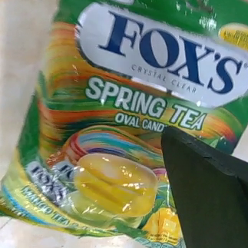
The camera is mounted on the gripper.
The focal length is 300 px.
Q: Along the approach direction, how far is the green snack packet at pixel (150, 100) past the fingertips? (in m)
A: 0.014m
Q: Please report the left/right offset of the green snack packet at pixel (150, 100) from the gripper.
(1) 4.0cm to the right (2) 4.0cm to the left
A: (1) 4.0cm to the right
